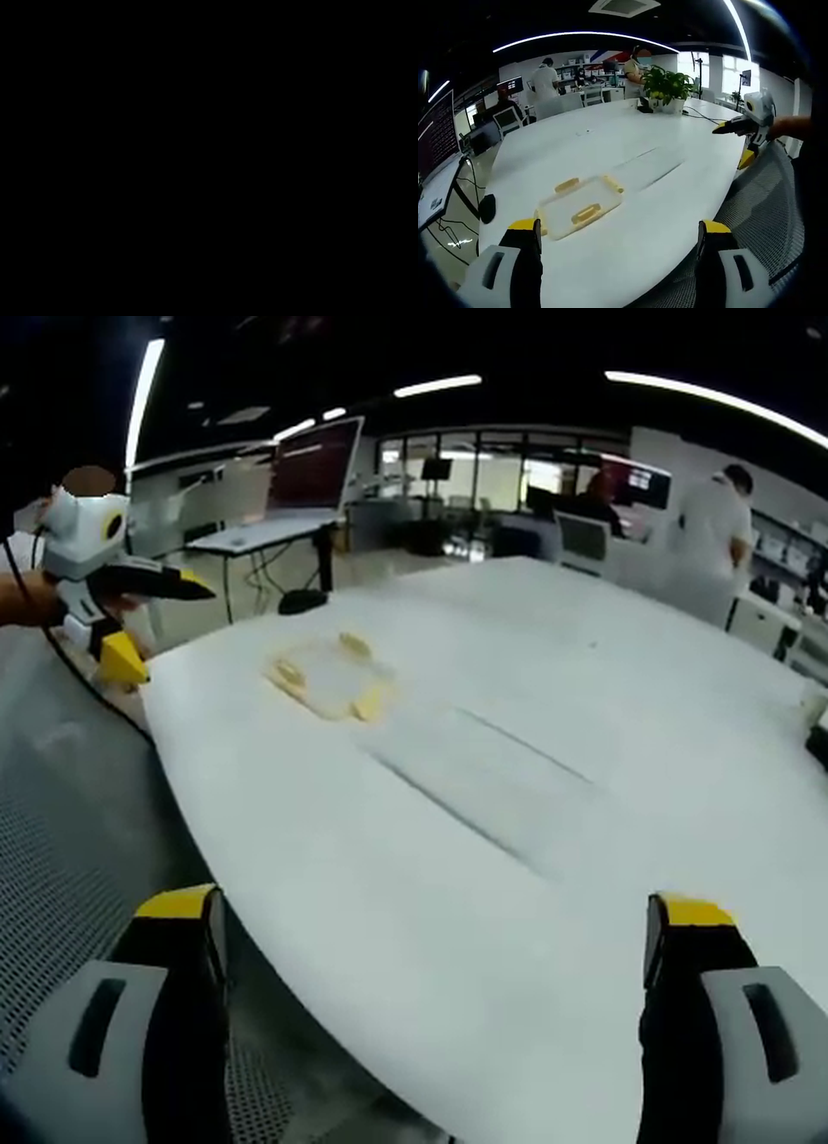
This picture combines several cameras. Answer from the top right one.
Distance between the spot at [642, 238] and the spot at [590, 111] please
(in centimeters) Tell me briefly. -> Going straight from the spot at [642, 238] to the spot at [590, 111] covers 92.3 cm.
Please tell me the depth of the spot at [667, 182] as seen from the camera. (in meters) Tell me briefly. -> From where the picture was taken, the spot at [667, 182] is about 0.313 m away.
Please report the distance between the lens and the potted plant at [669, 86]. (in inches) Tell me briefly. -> From the lens, the potted plant at [669, 86] is about 28.5 in away.
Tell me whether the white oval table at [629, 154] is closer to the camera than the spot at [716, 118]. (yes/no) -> Yes
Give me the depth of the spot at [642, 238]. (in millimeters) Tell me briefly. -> From the lens, the spot at [642, 238] is about 202 mm away.
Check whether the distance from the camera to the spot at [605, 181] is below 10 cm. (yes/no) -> No
